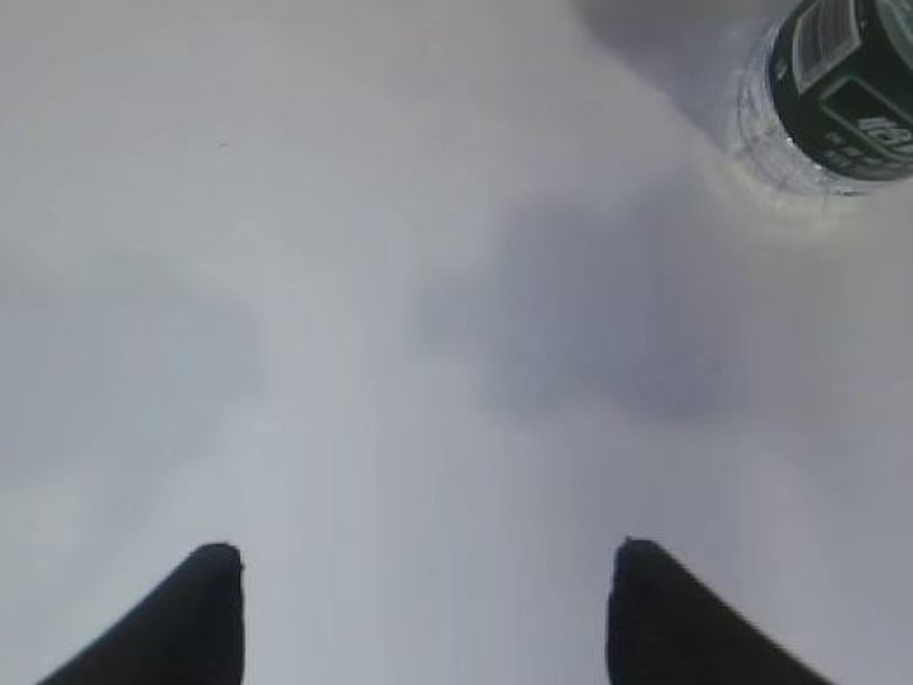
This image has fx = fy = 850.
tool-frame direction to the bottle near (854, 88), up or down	Up.
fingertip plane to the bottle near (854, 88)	4.7 in.
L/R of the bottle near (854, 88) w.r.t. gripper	Right.
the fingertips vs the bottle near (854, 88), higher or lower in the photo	Lower.
